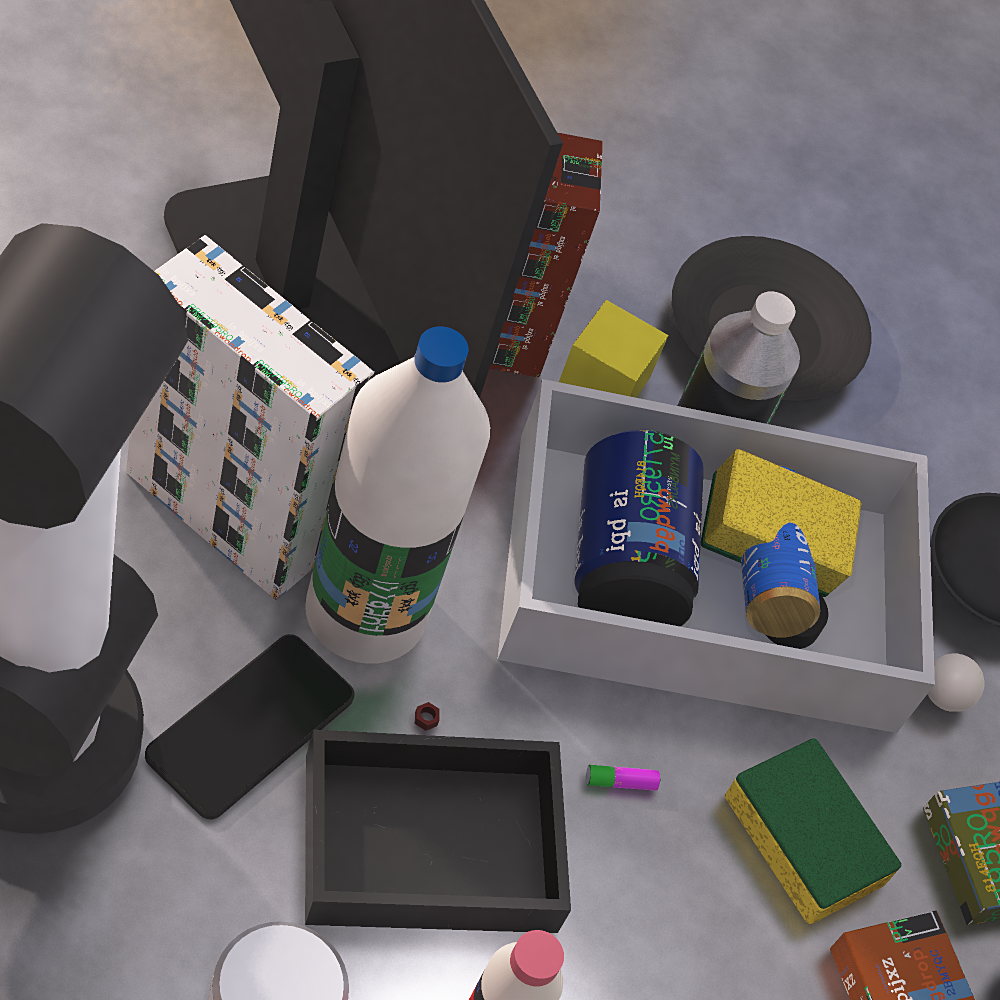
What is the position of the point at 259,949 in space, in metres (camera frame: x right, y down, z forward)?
(-0.150, 0.281, 1.295)

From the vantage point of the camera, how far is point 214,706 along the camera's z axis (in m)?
1.411

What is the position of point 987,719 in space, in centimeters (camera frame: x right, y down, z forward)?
(36.3, 16.3, 154.3)

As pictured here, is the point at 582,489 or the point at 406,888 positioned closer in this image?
the point at 406,888

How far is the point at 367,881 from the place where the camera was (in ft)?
4.491

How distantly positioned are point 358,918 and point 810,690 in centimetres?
36.8

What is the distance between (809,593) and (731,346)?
19.3cm

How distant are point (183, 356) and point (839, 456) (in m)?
0.515

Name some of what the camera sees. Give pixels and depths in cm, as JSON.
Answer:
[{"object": "plate", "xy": [793, 273], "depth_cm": 173.6}, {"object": "jar", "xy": [640, 527], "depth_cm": 146.3}]

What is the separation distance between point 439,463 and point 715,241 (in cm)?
53.8

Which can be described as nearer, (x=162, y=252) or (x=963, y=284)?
(x=162, y=252)

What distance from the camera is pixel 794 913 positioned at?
1.422 m

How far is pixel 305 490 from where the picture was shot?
1368 mm

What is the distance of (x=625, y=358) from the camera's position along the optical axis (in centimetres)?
159.0

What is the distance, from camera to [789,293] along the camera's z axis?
173.3cm

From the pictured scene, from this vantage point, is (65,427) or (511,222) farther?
(511,222)

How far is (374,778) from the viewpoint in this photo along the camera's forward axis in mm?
1411

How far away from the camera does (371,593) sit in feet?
4.546
